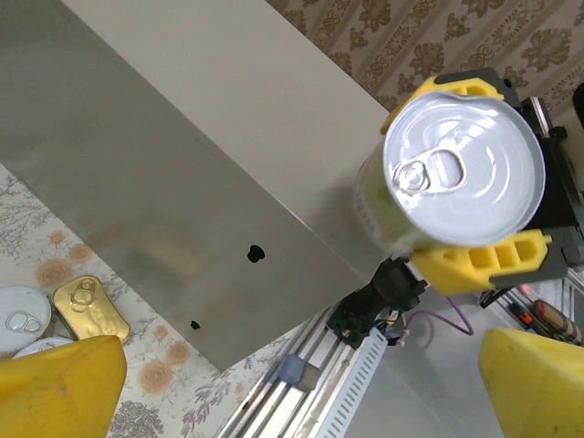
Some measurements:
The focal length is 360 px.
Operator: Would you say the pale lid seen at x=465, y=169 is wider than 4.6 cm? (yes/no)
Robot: Yes
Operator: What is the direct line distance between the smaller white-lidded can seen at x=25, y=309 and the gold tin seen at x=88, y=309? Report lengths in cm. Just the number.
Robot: 6.2
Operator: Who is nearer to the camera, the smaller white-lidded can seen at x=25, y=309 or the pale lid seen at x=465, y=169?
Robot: pale lid
